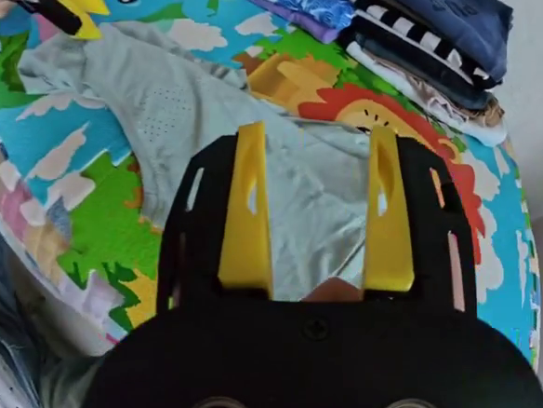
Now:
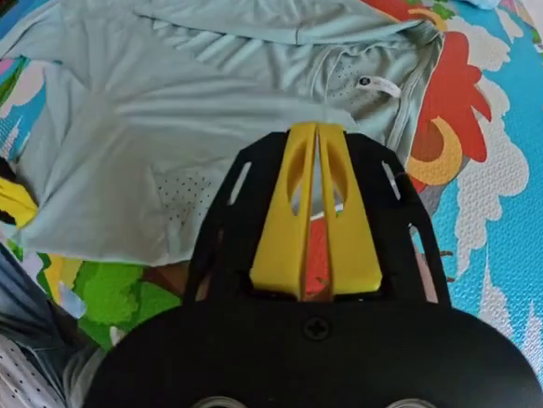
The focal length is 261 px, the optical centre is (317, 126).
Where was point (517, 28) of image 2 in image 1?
[505, 165]
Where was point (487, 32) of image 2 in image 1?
[486, 166]
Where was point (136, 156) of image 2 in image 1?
hidden
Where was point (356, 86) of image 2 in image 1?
hidden
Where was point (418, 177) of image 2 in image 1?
hidden
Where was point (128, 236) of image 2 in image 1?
hidden
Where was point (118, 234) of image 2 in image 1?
hidden
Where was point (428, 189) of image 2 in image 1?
hidden
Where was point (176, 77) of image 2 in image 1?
[281, 159]
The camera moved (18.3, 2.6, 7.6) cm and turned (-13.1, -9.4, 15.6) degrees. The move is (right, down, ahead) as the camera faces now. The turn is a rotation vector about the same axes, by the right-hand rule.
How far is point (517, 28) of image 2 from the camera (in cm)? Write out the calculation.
Same point in image 1: (505, 165)
Lens distortion: too large to triangulate
Depth ~ 43.7 cm
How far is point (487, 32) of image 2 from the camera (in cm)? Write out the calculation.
Same point in image 1: (486, 166)
Lens distortion: too large to triangulate
Depth ~ 40.9 cm
